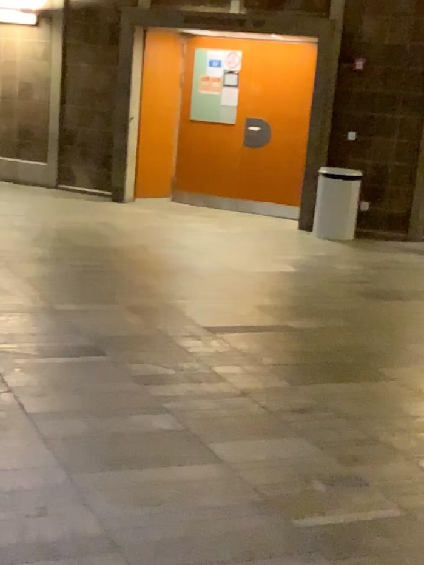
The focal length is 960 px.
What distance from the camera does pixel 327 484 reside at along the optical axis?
3.48 meters

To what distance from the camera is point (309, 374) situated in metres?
4.75

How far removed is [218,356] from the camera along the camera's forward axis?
16.2 ft

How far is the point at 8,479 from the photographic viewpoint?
3.28m

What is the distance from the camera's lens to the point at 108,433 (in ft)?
12.5
